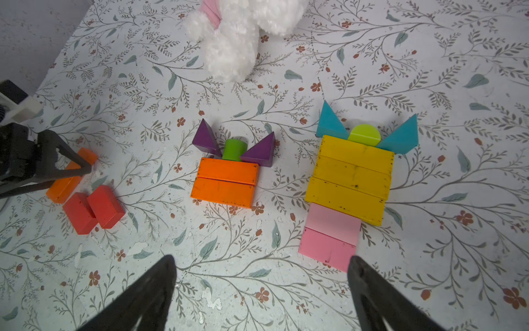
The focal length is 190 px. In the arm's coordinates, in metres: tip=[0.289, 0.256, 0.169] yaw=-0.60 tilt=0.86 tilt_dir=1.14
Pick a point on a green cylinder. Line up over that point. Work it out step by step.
Green cylinder: at (235, 147)
Going straight down, the gripper lands at: (287, 251)
Gap right in the picture ≈ -0.068 m
Gap up in the picture ≈ 0.131 m
Picture right, in the arm's axes = (cos(yaw), sin(yaw)) = (cos(-0.60), sin(-0.60)) = (0.825, -0.565)
Picture up, in the arm's axes = (-sin(yaw), cos(yaw)) = (0.565, 0.825)
Move = gap right × picture right + gap up × picture up = -0.068 × (0.825, -0.565) + 0.131 × (0.565, 0.825) = (0.018, 0.146) m
Goal = tip + move = (0.289, 0.256) + (0.018, 0.146) = (0.307, 0.402) m
Distance to move = √(0.018² + 0.146²) = 0.147 m
Lined up before the move (within 0.02 m)? 0.147 ≥ 0.02, so no
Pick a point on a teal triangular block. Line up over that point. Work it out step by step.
Teal triangular block: at (401, 141)
Going straight down, the gripper lands at: (287, 251)
Gap right in the picture ≈ 0.146 m
Gap up in the picture ≈ 0.117 m
Picture right, in the arm's axes = (cos(yaw), sin(yaw)) = (cos(-0.60), sin(-0.60)) = (0.825, -0.565)
Picture up, in the arm's axes = (-sin(yaw), cos(yaw)) = (0.565, 0.825)
Move = gap right × picture right + gap up × picture up = 0.146 × (0.825, -0.565) + 0.117 × (0.565, 0.825) = (0.187, 0.014) m
Goal = tip + move = (0.289, 0.256) + (0.187, 0.014) = (0.476, 0.270) m
Distance to move = √(0.187² + 0.014²) = 0.188 m
Lined up before the move (within 0.02 m)? 0.188 ≥ 0.02, so no
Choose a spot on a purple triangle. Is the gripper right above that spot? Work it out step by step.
Purple triangle: at (204, 141)
Going straight down, the gripper lands at: (287, 251)
Gap right in the picture ≈ -0.111 m
Gap up in the picture ≈ 0.138 m
Picture right, in the arm's axes = (cos(yaw), sin(yaw)) = (cos(-0.60), sin(-0.60)) = (0.825, -0.565)
Picture up, in the arm's axes = (-sin(yaw), cos(yaw)) = (0.565, 0.825)
Move = gap right × picture right + gap up × picture up = -0.111 × (0.825, -0.565) + 0.138 × (0.565, 0.825) = (-0.014, 0.177) m
Goal = tip + move = (0.289, 0.256) + (-0.014, 0.177) = (0.275, 0.433) m
Distance to move = √((-0.014)² + 0.177²) = 0.178 m
Lined up (within 0.02 m)? 0.178 ≥ 0.02, so no
